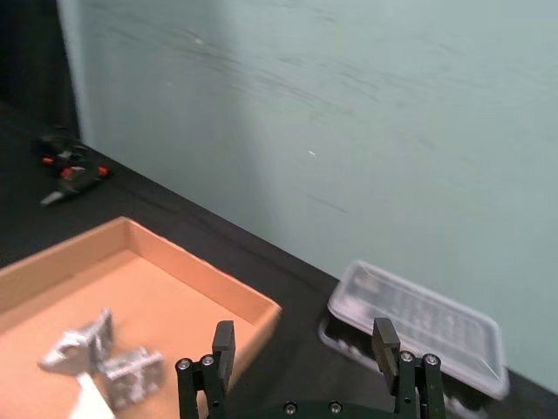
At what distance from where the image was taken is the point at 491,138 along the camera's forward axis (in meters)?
0.521

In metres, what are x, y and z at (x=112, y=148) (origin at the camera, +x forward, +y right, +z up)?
(1.035, -0.501, 0.186)

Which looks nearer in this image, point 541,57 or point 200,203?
point 541,57

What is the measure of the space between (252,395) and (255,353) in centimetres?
3.9

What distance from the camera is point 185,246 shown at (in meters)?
0.422

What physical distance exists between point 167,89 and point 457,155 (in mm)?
659

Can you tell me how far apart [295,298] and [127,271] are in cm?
18.3

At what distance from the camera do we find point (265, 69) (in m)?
0.678

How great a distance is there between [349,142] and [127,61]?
2.045 ft

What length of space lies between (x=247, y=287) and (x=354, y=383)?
0.130 metres

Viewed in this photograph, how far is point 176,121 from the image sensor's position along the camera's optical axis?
855mm

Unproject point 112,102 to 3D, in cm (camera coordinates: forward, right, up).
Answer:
(96.2, -46.9, 30.4)

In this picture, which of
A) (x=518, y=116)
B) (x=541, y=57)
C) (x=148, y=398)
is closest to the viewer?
(x=148, y=398)

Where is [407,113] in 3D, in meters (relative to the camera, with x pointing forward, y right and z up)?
(0.570, 0.215, 0.162)

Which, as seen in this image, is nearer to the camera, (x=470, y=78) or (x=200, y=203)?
(x=470, y=78)

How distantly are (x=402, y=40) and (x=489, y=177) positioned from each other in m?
0.257

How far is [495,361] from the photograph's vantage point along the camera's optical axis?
0.975ft

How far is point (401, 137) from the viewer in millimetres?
589

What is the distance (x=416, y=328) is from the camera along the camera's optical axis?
12.42 inches

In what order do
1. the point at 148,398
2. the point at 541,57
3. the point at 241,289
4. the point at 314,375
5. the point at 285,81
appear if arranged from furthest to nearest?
the point at 285,81
the point at 541,57
the point at 241,289
the point at 314,375
the point at 148,398

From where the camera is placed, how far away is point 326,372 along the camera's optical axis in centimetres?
31.3

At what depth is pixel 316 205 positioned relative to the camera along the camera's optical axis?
72.5cm

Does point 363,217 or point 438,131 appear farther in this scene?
point 363,217
